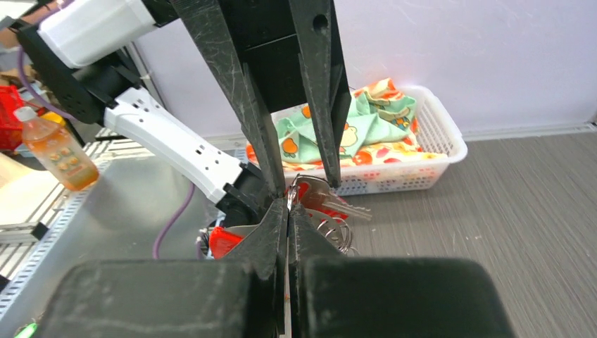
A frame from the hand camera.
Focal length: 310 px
Along the camera axes (x right, y down, z forward), how far is the orange bottle from the camera in each direction? Give signed values in mm.
Answer: (-498, -46, 640)
